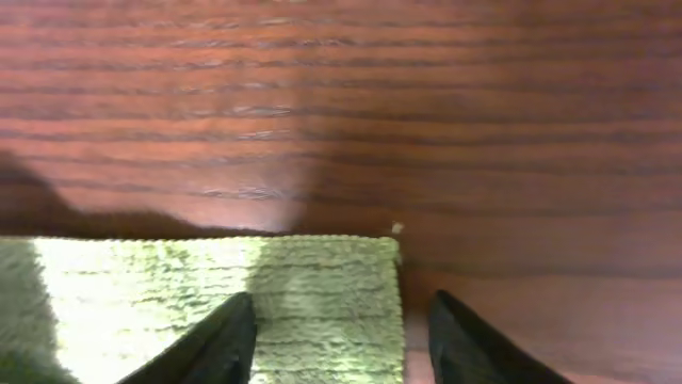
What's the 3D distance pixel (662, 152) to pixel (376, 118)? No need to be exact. 3 inches
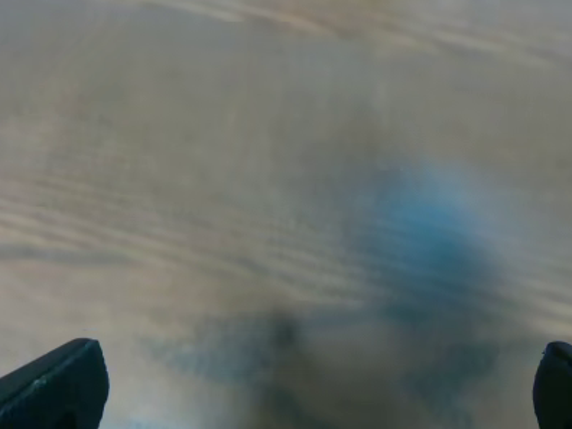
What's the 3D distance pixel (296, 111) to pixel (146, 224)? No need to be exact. 4 inches
